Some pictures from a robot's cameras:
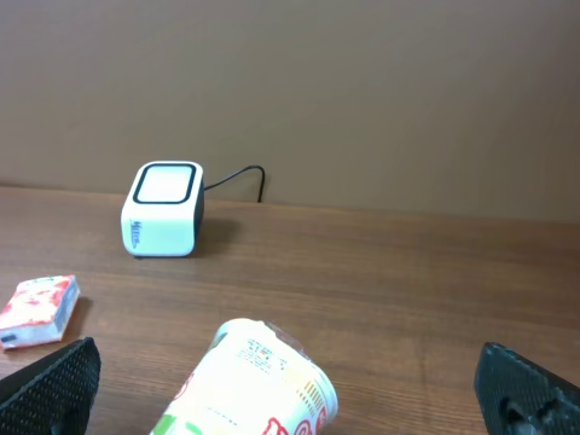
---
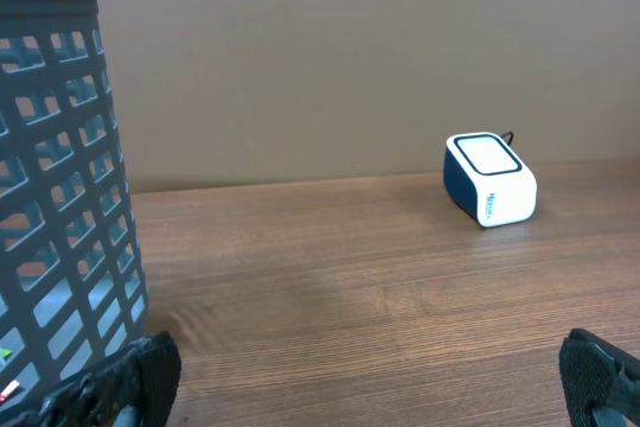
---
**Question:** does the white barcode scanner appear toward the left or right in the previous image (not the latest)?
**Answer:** left

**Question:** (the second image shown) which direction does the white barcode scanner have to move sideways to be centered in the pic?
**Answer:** left

